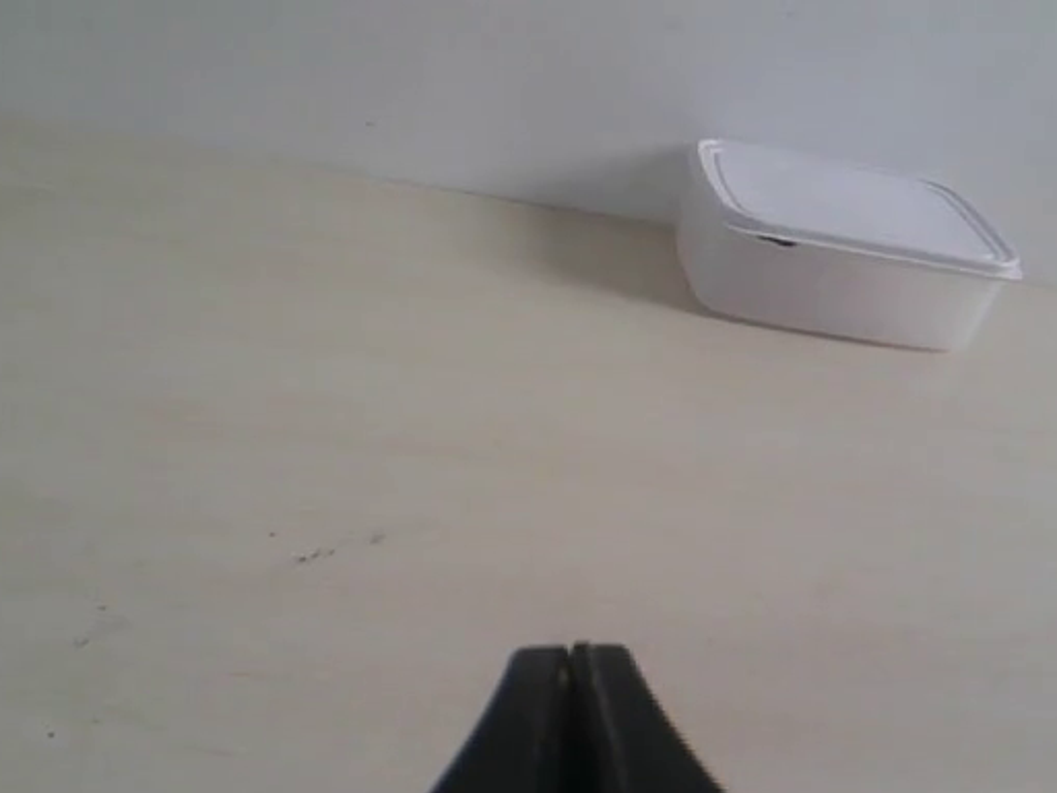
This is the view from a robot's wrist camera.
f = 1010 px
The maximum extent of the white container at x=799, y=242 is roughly 18.8 cm.
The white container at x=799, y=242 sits 55.5 cm from the camera.
